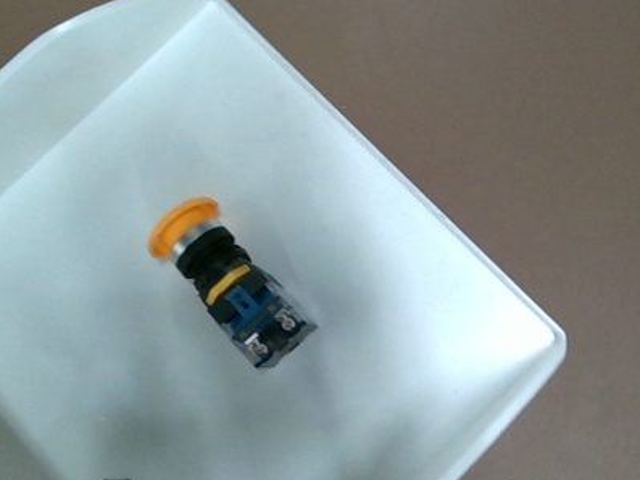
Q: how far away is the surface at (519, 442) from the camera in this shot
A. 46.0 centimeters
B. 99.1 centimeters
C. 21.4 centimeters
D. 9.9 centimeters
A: A
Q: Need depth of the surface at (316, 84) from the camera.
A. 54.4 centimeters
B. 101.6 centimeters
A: A
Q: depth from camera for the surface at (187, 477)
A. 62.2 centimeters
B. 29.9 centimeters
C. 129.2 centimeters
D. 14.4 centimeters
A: B
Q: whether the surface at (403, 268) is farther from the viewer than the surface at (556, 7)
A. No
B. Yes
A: A
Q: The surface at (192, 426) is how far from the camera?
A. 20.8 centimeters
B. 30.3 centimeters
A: B
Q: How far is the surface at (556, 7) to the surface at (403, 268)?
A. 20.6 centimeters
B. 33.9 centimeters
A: B
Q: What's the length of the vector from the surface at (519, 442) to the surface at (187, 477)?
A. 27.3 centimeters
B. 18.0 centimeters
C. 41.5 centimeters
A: A
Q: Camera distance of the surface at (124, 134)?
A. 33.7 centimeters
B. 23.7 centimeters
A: A
